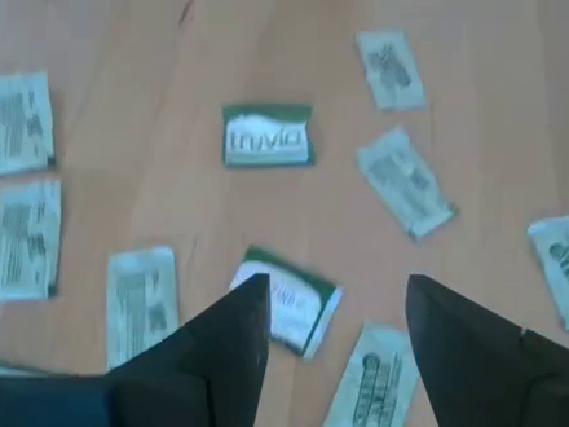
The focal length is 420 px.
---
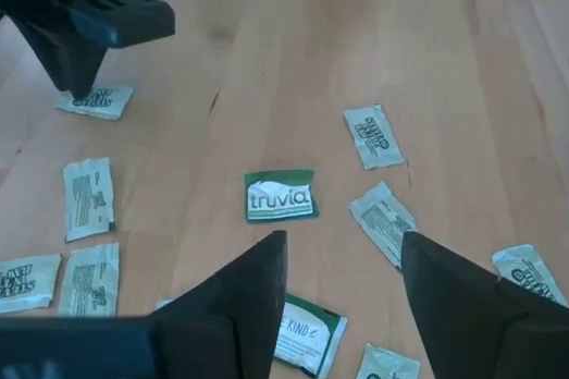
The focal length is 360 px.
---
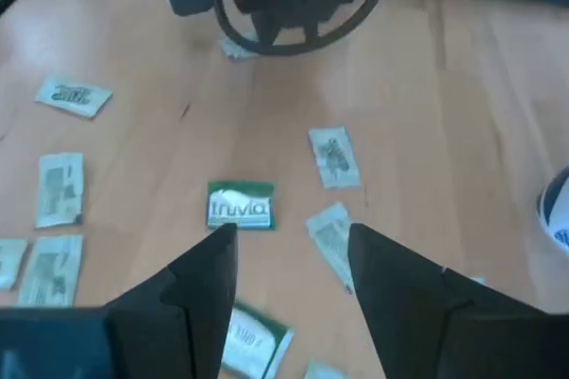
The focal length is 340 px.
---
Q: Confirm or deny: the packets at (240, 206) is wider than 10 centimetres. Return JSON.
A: {"result": false}
